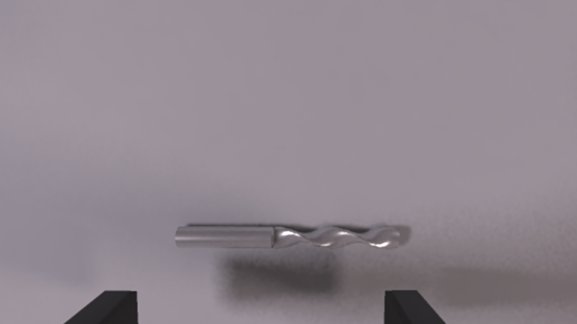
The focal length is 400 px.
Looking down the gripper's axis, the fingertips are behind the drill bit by 1.0 inches.
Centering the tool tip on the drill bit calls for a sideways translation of 0.2 inches right.
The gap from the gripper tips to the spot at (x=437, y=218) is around 3.1 inches.
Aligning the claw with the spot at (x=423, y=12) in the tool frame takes 2.3 inches right and 4.2 inches up.
